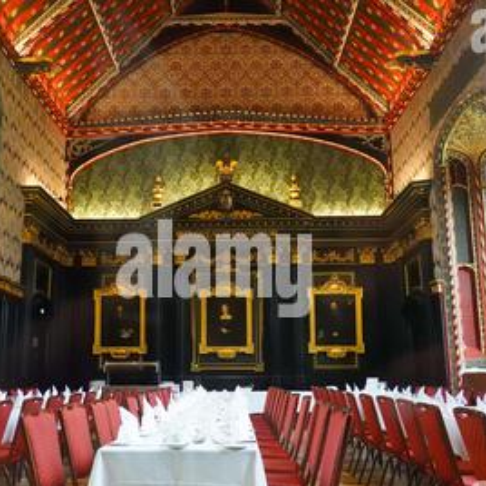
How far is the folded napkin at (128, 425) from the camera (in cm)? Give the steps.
Opposite edges: (123, 407), (120, 442)
Real size ~ 20.5 cm
Size in the image = sqrt((123 - 120)**2 + (442 - 407)**2) = 35 px
Focal length ~ 570 px
Distance = focal length * real size / size in the image = 570 * 20.5 / 35 = 333.9 cm
